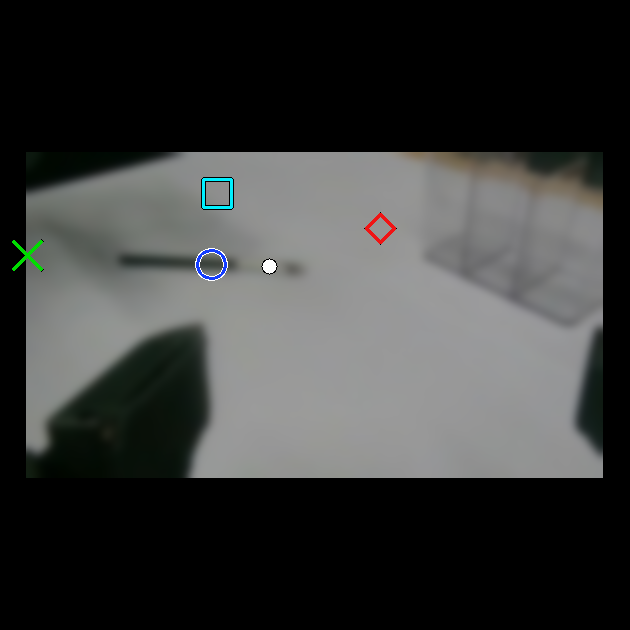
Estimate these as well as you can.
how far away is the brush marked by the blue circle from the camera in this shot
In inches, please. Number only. 14.7
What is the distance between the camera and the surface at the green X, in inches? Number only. 16.5
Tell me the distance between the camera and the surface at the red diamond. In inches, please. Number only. 15.9
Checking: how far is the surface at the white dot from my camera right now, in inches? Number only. 14.4
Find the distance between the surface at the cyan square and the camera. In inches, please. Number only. 19.7
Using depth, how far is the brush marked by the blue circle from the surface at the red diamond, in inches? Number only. 5.8
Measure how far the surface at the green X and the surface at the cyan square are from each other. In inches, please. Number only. 7.3
